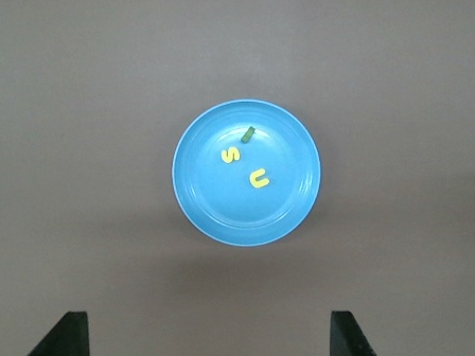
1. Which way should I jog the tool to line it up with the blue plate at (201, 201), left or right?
Left
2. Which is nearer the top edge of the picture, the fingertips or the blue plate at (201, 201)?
The blue plate at (201, 201)
